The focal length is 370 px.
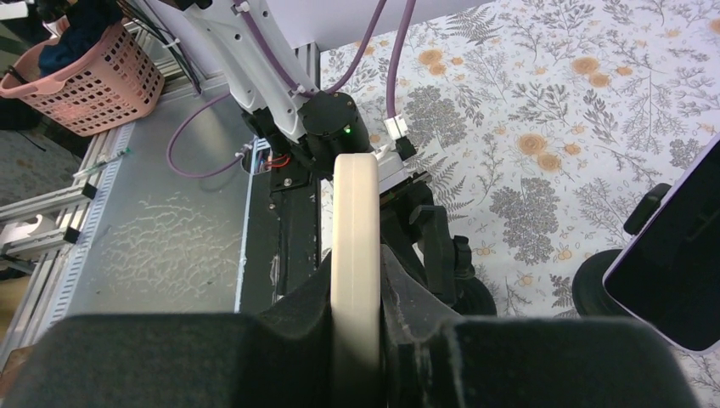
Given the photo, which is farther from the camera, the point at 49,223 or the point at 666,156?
the point at 49,223

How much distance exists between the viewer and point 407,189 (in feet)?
1.115

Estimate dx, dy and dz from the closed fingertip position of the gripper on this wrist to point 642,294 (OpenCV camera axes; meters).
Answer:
(0.204, 0.045, 0.116)

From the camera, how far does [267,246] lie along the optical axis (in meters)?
0.583

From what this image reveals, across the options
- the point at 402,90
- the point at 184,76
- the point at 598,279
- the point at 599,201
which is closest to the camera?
the point at 598,279

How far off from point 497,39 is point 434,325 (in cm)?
73.5

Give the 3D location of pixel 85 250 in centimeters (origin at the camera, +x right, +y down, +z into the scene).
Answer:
(-53.4, 8.1, 69.6)

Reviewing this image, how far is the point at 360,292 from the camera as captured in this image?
0.283 feet

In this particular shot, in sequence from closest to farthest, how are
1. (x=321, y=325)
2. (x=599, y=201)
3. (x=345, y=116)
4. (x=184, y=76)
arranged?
(x=321, y=325) < (x=345, y=116) < (x=599, y=201) < (x=184, y=76)

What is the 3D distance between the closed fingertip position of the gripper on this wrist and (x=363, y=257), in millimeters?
61

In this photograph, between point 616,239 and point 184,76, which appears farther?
point 184,76

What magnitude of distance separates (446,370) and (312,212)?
0.562m

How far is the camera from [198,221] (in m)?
0.651

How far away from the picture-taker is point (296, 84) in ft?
1.246

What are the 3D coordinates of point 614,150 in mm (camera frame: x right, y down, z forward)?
(349, -80, 505)

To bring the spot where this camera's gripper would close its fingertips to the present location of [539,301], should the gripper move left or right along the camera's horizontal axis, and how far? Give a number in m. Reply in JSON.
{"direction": "right", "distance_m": 0.211}

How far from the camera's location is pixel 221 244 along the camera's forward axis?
2.001 feet

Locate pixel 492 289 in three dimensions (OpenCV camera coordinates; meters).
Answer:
(0.160, 0.101, 0.457)

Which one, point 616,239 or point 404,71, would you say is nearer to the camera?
point 616,239

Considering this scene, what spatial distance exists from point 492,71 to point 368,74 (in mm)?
238

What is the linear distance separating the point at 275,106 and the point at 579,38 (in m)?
0.554

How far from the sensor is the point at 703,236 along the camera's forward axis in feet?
0.734

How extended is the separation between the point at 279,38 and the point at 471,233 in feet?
1.106

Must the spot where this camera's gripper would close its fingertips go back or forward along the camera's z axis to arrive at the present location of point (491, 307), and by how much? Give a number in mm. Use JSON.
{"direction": "forward", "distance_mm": 284}

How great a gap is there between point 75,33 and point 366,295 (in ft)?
3.143

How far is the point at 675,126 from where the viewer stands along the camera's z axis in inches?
19.66

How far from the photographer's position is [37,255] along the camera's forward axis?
2.400 feet
